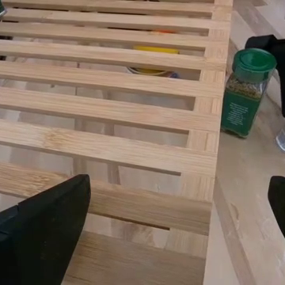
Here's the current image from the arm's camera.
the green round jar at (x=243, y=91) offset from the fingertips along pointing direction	19.5 centimeters.
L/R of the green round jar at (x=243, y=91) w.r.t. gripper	Right.
